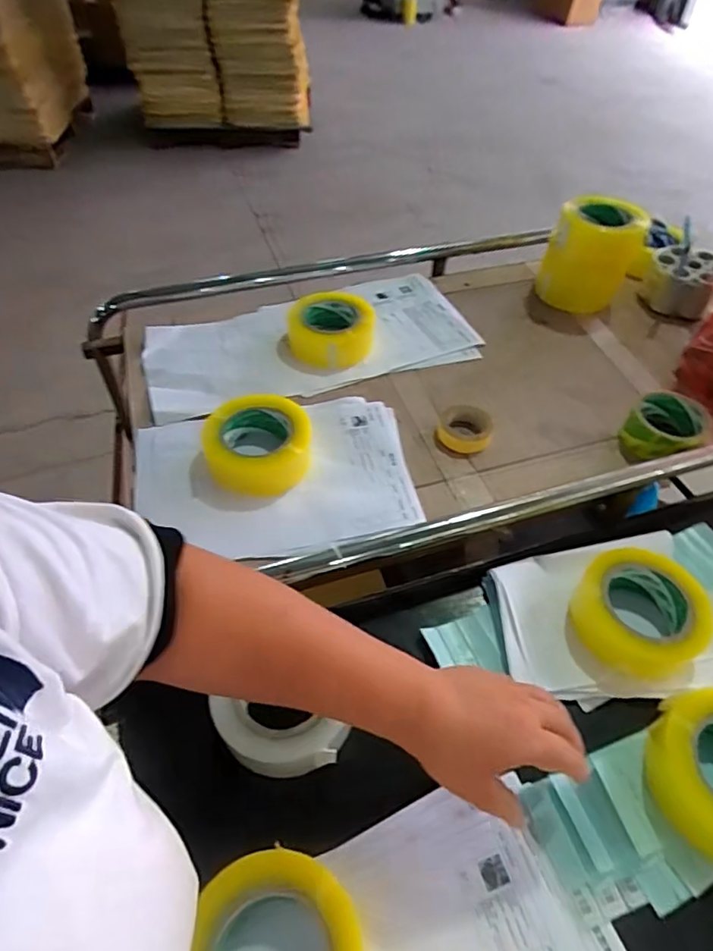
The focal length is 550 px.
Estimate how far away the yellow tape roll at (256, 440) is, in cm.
66.6
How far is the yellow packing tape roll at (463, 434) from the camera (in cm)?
72.3
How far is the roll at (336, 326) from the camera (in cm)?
83.4
